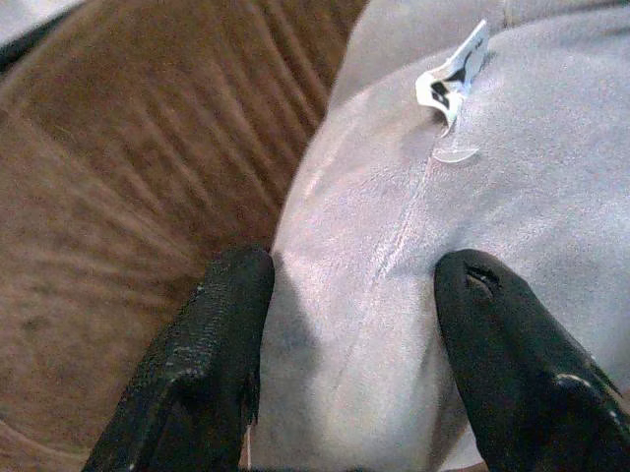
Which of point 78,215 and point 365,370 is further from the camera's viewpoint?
point 78,215

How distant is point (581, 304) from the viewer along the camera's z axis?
0.316 ft

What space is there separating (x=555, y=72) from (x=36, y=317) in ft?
1.684

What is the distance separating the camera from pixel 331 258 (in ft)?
0.324

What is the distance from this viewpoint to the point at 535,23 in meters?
0.115

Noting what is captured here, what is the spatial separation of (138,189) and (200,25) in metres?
0.210

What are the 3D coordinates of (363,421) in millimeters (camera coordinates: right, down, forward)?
(9, 38, 82)

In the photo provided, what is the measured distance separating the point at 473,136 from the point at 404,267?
0.040 m

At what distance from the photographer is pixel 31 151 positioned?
0.456m

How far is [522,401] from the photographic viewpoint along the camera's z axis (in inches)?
2.46

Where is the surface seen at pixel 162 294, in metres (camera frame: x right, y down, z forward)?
(-0.214, 0.081, 0.550)

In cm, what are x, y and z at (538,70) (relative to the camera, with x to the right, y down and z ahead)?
(5.9, -4.5, 10.6)

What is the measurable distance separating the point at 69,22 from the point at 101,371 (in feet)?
1.397

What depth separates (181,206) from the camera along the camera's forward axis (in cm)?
52.7

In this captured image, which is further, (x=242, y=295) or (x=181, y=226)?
(x=181, y=226)

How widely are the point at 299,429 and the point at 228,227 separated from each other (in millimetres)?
498

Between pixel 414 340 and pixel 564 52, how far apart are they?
88mm

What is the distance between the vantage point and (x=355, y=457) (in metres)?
0.080

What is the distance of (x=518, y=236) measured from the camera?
0.321 ft

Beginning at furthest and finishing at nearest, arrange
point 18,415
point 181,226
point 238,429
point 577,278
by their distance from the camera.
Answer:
point 181,226
point 18,415
point 577,278
point 238,429

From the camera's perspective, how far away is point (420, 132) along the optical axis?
107mm

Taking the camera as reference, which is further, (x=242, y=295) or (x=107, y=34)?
(x=107, y=34)

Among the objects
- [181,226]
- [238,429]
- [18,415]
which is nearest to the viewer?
[238,429]
